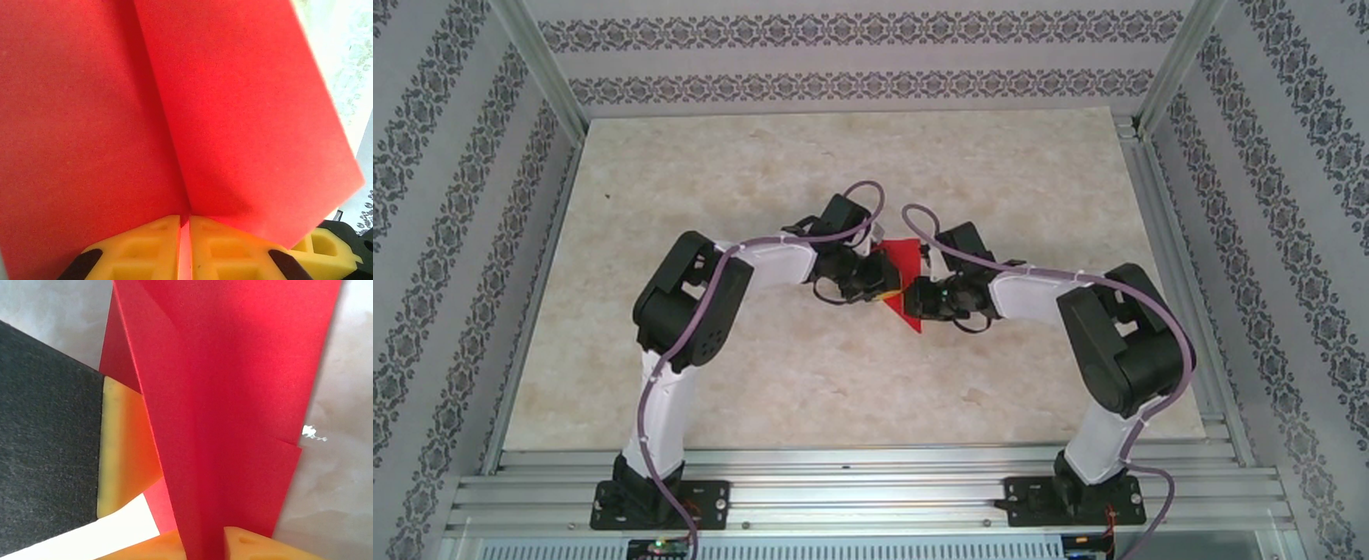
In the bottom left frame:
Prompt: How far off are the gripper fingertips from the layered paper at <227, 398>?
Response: 5.0 centimetres

